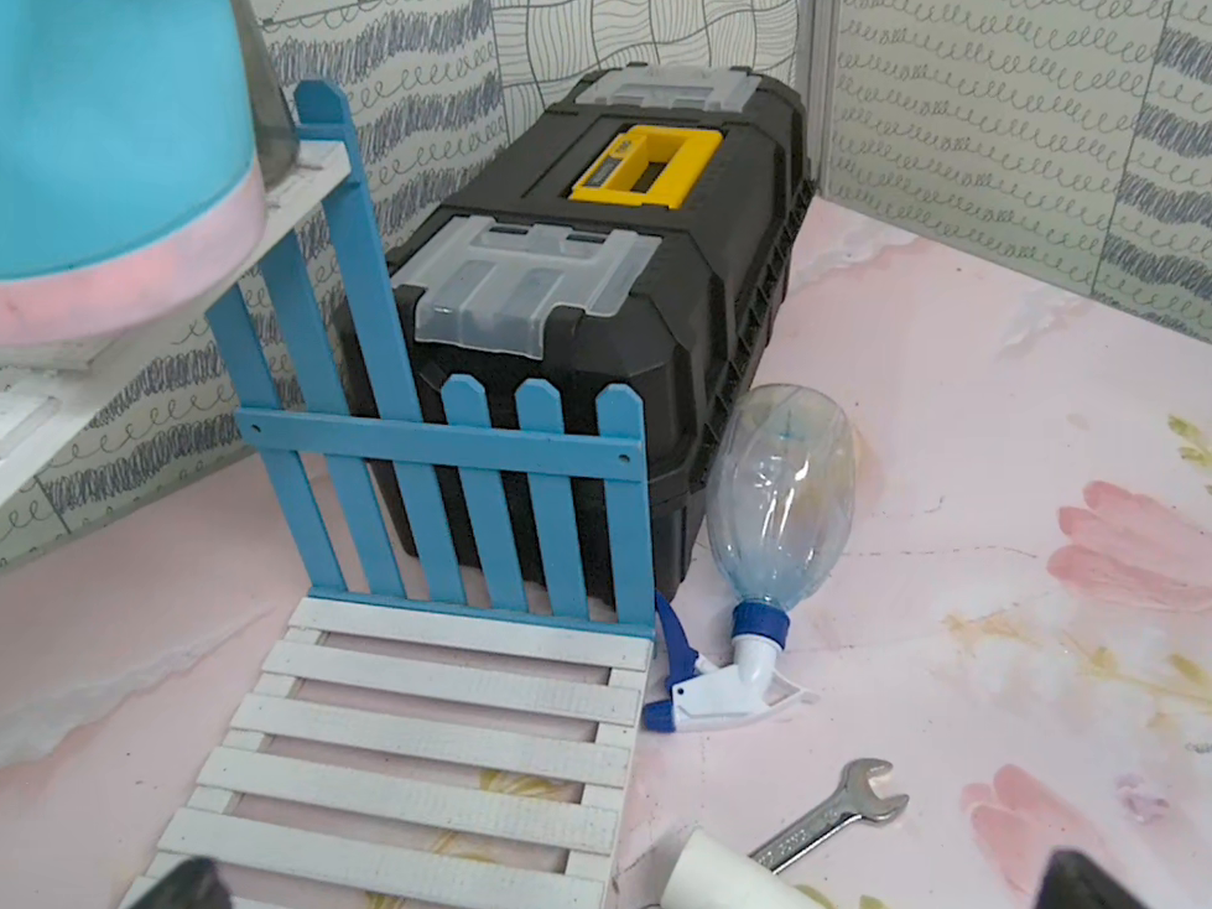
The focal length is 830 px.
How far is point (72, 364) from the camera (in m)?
0.21
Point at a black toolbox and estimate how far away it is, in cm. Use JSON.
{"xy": [635, 285], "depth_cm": 41.9}
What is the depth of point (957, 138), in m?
0.85
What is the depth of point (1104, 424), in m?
0.60
